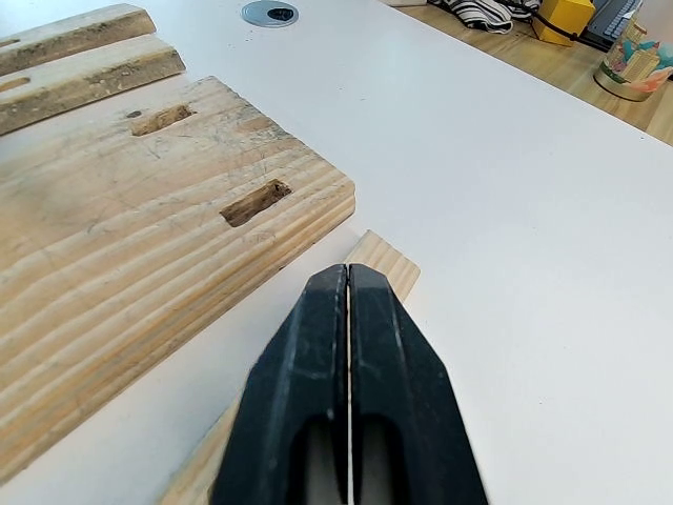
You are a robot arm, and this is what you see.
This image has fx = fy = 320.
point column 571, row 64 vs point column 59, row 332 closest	Point column 59, row 332.
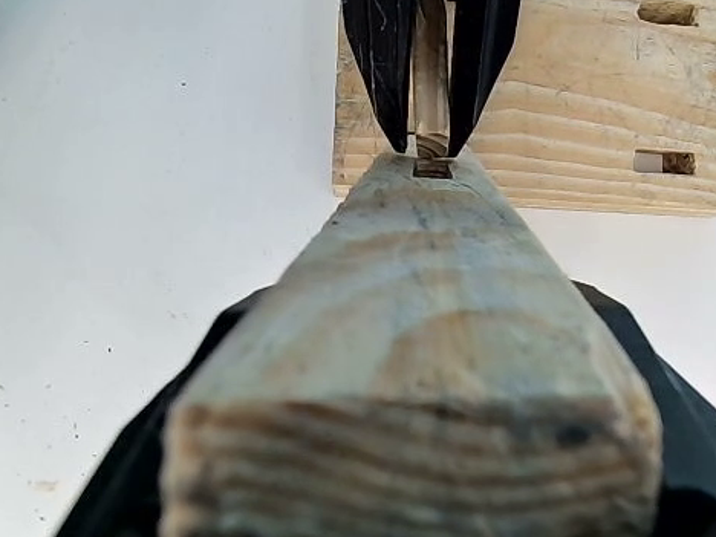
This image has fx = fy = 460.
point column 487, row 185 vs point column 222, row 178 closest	Point column 487, row 185.
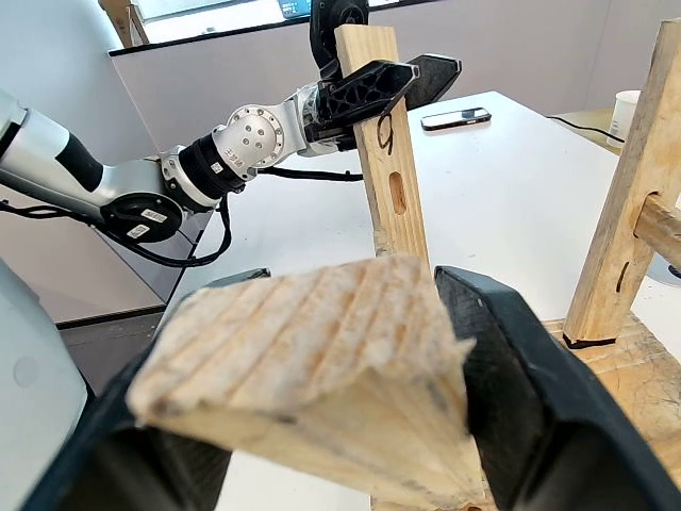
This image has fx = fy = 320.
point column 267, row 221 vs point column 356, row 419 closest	Point column 356, row 419.
